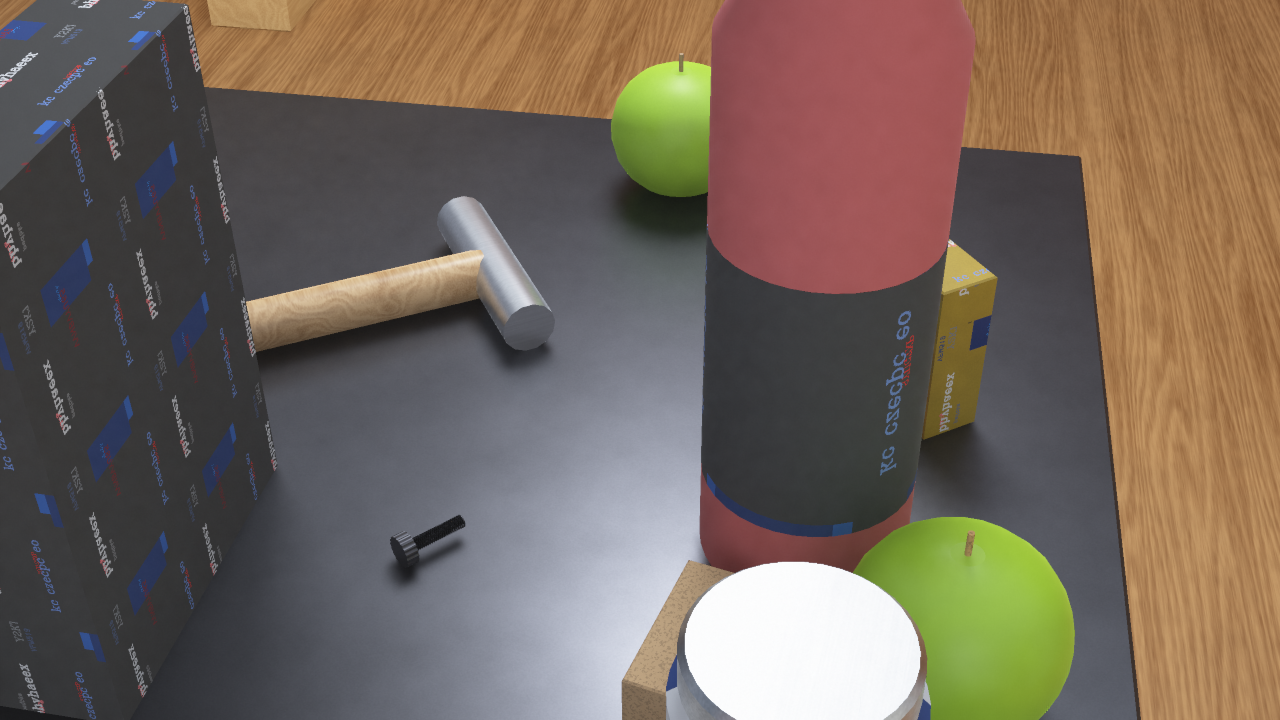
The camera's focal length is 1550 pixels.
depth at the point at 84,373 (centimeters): 52
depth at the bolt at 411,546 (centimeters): 64
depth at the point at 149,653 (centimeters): 59
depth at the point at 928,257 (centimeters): 54
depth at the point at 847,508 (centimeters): 59
